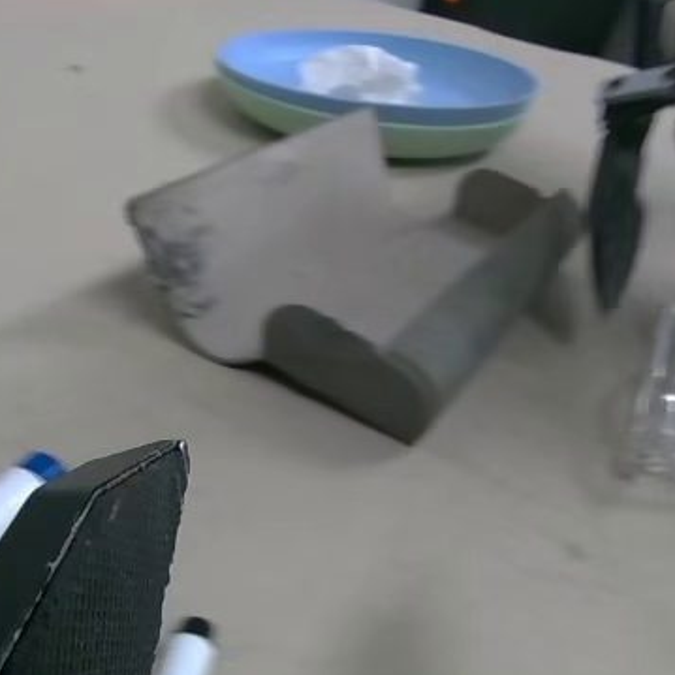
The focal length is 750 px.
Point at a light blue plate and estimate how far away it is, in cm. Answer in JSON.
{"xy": [472, 87], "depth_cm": 45.8}
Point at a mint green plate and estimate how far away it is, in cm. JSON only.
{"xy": [412, 140], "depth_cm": 36.6}
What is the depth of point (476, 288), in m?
0.23
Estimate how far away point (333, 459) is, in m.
0.20
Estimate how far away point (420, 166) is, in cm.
38.8
